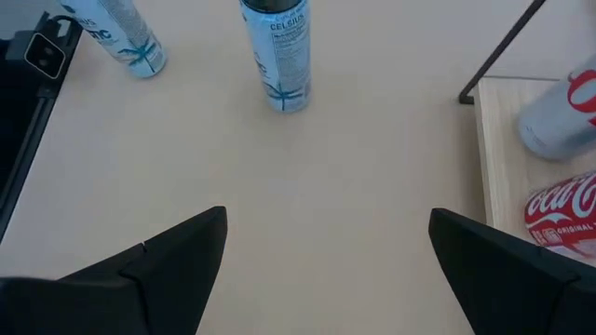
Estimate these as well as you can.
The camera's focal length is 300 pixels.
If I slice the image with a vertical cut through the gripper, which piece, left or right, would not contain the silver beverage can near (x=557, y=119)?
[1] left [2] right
1
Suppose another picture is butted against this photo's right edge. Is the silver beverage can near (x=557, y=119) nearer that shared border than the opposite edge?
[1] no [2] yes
2
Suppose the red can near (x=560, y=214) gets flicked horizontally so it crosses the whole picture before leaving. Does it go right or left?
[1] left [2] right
1
